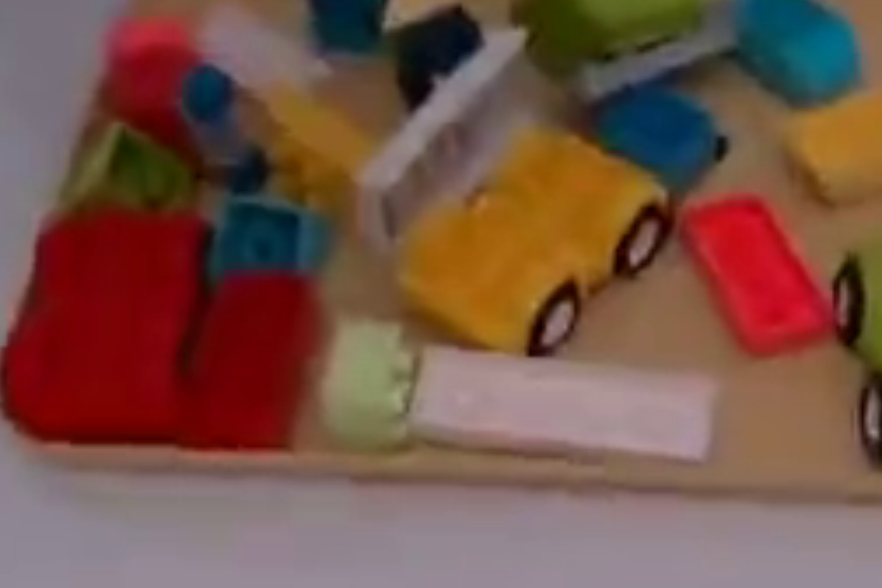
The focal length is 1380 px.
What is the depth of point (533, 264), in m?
0.463
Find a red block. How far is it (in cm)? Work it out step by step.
Location: (257, 337)
Endpoints: (194, 347), (306, 377)
Apparent span = √((306 - 194)² + (377 - 347)²) = 116 px
Actual span ≈ 3.8 cm
Distance = focal length · actual span / apparent span = 1380 · 3.8 / 116 = 45.2 cm
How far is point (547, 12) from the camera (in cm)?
51.9
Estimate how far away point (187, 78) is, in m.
0.494
